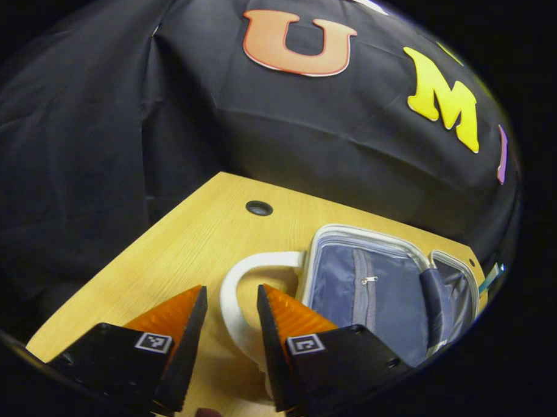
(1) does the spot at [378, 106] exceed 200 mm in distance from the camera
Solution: Yes
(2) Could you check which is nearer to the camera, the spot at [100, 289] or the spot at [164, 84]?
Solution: spot at [100, 289]
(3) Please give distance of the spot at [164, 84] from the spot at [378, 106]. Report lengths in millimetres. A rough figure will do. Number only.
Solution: 524
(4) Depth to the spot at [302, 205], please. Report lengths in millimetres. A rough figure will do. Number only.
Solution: 407
